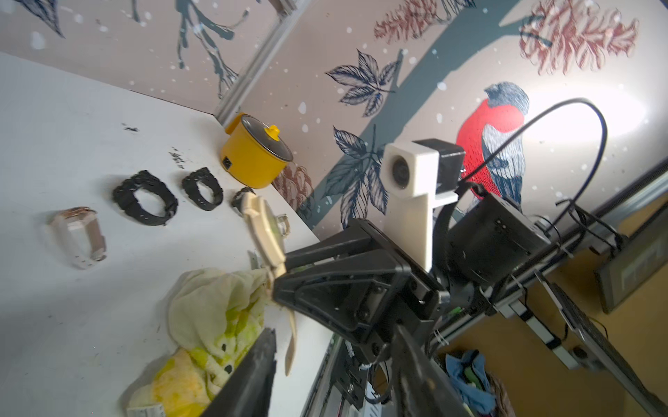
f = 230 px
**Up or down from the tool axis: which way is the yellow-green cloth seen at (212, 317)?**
down

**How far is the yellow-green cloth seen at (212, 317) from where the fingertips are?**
24.9 cm

